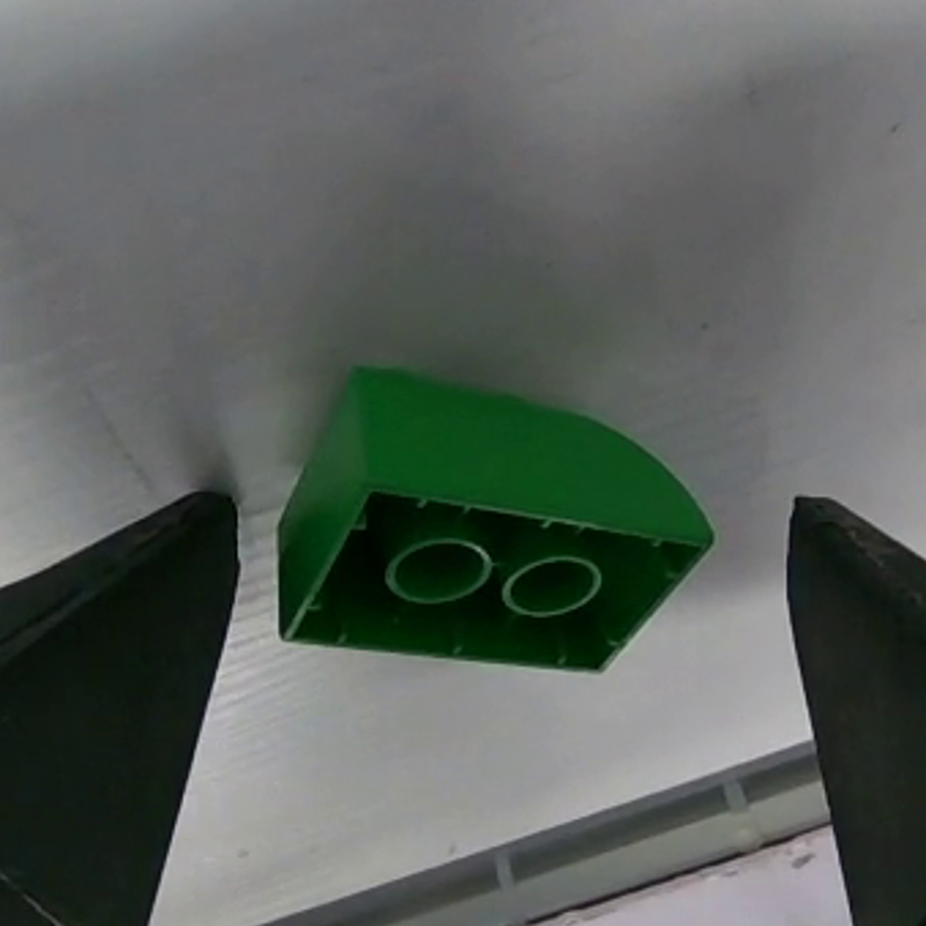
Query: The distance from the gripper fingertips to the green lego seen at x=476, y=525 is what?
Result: approximately 0.7 inches
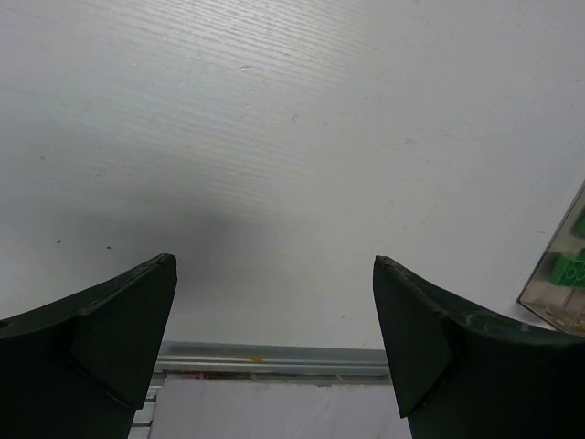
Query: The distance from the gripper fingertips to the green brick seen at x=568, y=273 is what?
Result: approximately 15.0 inches
